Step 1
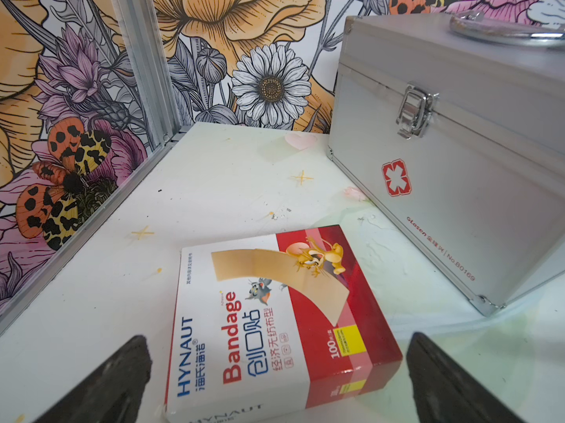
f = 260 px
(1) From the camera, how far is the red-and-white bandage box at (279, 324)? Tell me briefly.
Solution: About 0.164 m from the camera.
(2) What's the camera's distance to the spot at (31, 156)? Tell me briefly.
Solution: 0.265 m or so.
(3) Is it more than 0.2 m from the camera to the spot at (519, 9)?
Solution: Yep
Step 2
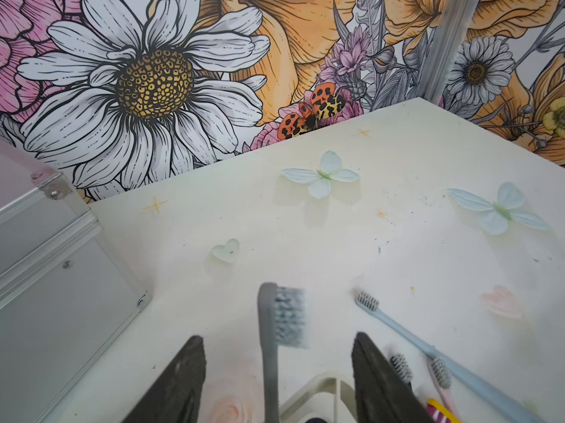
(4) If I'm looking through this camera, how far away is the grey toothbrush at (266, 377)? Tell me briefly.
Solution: That's 0.092 m.
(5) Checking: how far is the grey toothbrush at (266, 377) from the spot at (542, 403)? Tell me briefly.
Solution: 0.265 m or so.
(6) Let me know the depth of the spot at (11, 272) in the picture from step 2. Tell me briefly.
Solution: That's 0.161 m.
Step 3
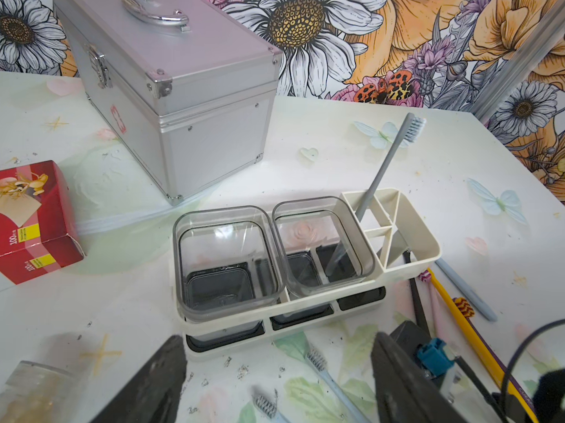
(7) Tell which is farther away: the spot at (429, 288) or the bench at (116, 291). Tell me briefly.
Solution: The spot at (429, 288).
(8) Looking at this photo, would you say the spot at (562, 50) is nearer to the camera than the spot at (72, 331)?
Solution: Nope
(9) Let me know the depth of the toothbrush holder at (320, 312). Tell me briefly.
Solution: About 0.283 m from the camera.
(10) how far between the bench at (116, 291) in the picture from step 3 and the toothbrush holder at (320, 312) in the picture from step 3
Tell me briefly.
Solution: About 0.209 m, straight-line.
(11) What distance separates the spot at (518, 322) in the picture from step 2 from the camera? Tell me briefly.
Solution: I'd say 0.262 m.
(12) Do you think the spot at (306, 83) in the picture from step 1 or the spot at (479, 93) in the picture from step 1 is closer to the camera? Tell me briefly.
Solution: The spot at (479, 93) in the picture from step 1 is closer to the camera.
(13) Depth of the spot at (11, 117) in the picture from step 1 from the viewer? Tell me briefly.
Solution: It's about 0.244 m away.
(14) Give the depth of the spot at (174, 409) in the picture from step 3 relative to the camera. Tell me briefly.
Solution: The camera is 0.089 m from the spot at (174, 409) in the picture from step 3.
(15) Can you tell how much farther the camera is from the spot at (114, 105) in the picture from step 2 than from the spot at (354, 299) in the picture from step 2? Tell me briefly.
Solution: By about 0.057 m.
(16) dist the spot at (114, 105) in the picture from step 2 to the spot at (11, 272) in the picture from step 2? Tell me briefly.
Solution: Approximately 0.247 m.
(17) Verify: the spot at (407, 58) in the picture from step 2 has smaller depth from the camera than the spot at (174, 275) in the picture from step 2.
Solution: Nope
